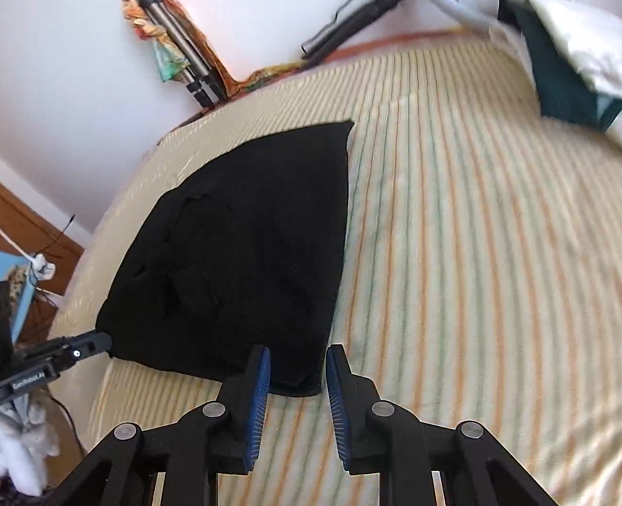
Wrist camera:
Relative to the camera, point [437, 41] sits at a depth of 12 in.
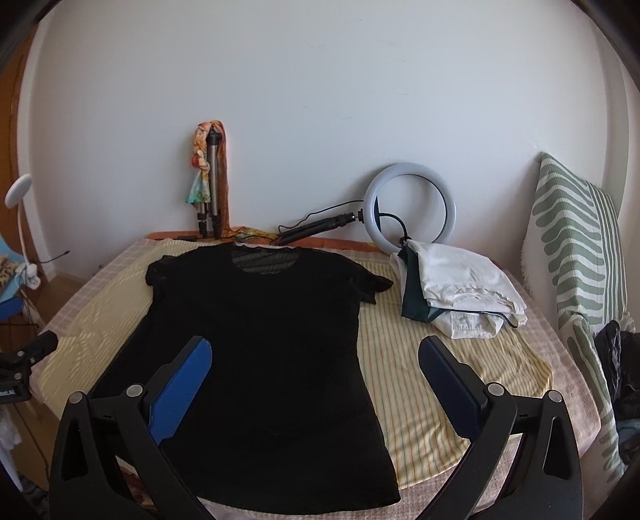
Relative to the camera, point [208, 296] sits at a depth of 17 in.
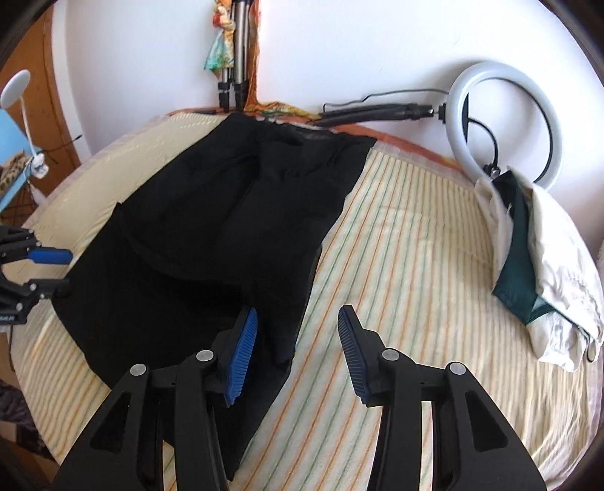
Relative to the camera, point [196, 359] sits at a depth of 3 in.
